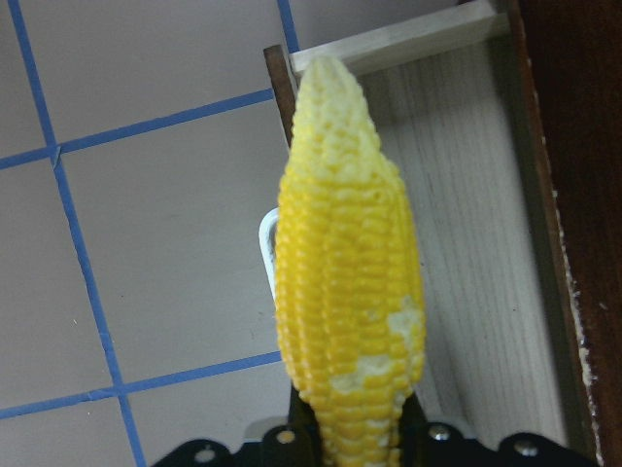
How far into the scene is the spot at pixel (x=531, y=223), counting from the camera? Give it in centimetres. 29.3 cm
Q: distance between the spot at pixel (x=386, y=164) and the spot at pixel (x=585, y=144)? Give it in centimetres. 12.2 cm
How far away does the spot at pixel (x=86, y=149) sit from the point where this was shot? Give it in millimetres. 422 mm
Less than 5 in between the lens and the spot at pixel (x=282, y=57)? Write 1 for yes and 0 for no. 0
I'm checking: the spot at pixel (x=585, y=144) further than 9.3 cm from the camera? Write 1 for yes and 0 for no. 1
